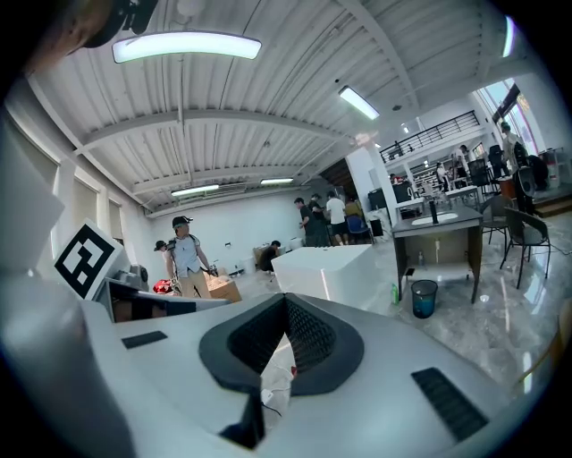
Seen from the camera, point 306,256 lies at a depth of 200 cm.
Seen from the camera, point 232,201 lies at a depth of 474 cm.
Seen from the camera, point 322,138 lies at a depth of 297 cm.
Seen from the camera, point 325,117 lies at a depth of 223 cm.
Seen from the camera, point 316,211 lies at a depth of 410 cm.
